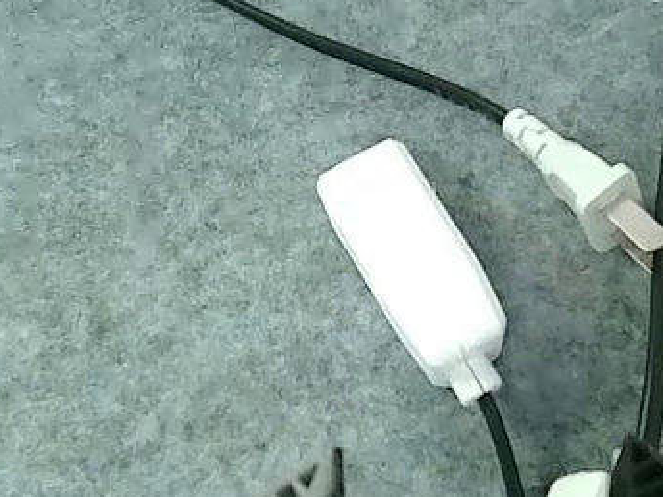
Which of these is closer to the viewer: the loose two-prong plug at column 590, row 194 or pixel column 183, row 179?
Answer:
That's the loose two-prong plug at column 590, row 194.
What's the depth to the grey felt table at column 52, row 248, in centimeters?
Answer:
Maybe 22.7 centimeters.
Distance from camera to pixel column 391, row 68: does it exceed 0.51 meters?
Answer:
no
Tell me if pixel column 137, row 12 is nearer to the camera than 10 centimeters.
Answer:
no
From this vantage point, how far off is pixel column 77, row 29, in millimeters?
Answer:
About 254 millimeters from the camera.
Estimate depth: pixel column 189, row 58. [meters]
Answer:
I'd estimate 0.244 meters.
